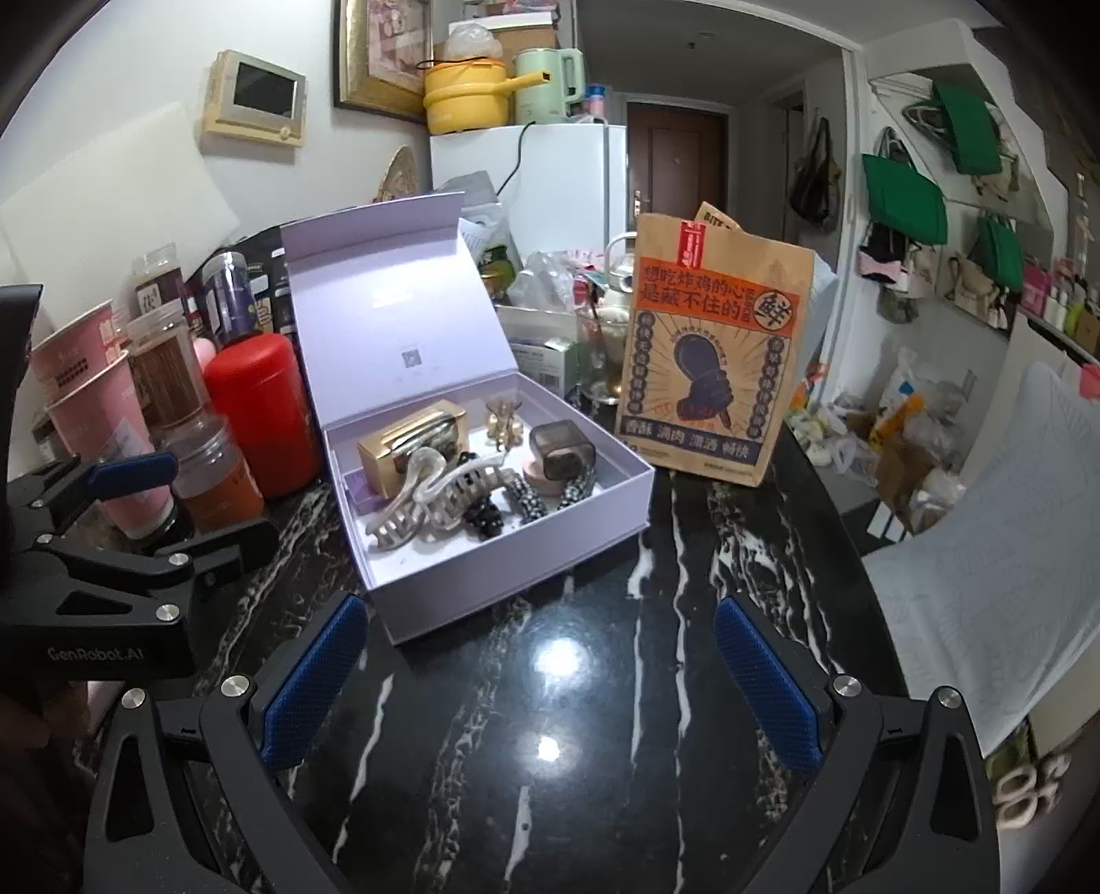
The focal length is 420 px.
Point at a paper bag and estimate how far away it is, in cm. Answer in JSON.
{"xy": [715, 351], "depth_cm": 32.7}
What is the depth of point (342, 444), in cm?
38.8
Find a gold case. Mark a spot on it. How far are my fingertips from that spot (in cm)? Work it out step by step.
Where the fingertips would meet: at (545, 586), depth ≈ 12.9 cm
Gold case: at (413, 441), depth ≈ 35.4 cm
Ahead = object depth - fingertip depth = 35.4 - 12.9 = 22.5 cm
Right of the fingertips ≈ -11.2 cm
Down from the fingertips ≈ -6.1 cm
Straight-line distance = √(ahead² + right² + down²) = √(22.5² + (-11.2)² + (-6.1)²) = 25.9 cm
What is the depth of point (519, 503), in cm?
34.3
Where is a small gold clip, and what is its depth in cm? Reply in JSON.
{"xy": [504, 419], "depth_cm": 42.8}
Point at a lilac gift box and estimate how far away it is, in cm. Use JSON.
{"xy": [522, 549], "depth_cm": 27.3}
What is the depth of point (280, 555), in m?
0.32
